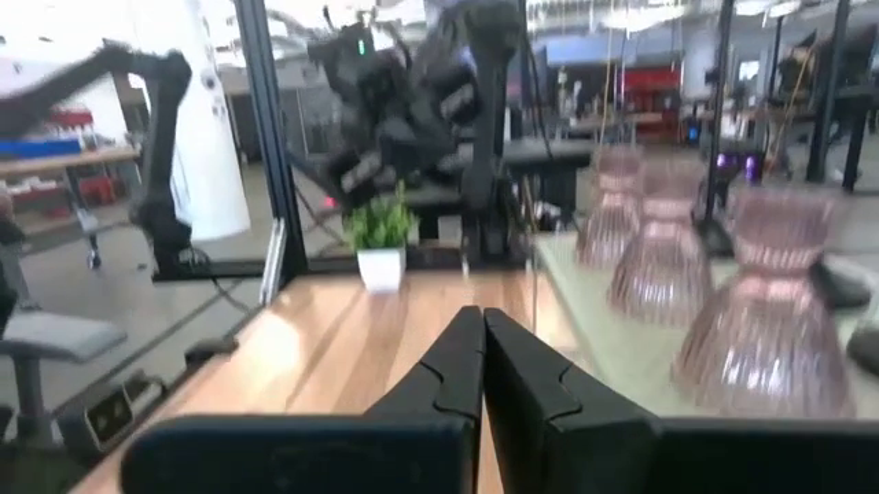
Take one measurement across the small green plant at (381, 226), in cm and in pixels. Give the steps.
True span ≈ 10.1 cm
Edge pixels: (351, 244), (408, 211)
Span in the image = √((408 - 351)² + (244 - 211)²) = 66 px
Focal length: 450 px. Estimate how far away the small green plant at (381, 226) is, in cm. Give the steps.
Distance from the camera = focal length × true span / span in the image = 450 × 10.1 / 66 = 68.9 cm
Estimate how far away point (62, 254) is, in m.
3.872
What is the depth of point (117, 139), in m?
3.460
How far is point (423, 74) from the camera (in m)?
0.456
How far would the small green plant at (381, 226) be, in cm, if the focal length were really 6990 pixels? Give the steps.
Distance from the camera = focal length × true span / span in the image = 6990 × 10.1 / 66 = 1069.7 cm
